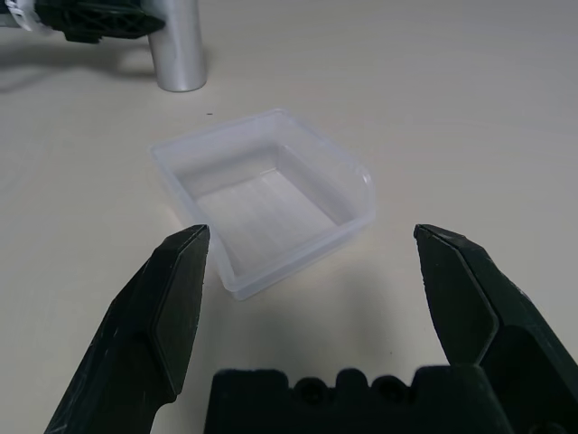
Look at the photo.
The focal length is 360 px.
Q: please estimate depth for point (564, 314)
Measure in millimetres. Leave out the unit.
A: 172
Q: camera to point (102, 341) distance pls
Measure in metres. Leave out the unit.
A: 0.07
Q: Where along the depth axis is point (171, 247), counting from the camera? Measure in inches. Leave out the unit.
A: 4
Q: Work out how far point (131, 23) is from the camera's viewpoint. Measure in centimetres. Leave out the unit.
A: 33
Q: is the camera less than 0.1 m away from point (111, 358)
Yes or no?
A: Yes.
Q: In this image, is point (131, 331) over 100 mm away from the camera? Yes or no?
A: No.
